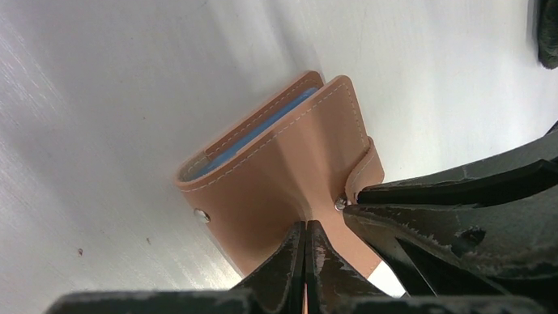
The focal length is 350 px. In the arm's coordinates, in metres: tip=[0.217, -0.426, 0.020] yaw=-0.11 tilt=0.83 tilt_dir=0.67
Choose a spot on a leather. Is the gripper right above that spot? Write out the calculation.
Leather: at (308, 162)
Spot straight below the gripper: (284, 214)
Offset right in the picture ≈ 0.000 m
Offset up in the picture ≈ 0.028 m
Picture right, in the arm's axes = (cos(yaw), sin(yaw)) = (cos(-0.11), sin(-0.11)) = (0.994, -0.110)
Picture up, in the arm's axes = (-sin(yaw), cos(yaw)) = (0.110, 0.994)
Move = offset right * picture right + offset up * picture up = 0.000 * (0.994, -0.110) + 0.028 * (0.110, 0.994) = (0.003, 0.028) m
New position = tip + move = (0.217, -0.426) + (0.003, 0.028) = (0.220, -0.398) m
Length of the move = sqrt(0.003^2 + 0.028^2) = 0.028 m
Lined up (within 0.02 m)? 0.028 >= 0.02, so no
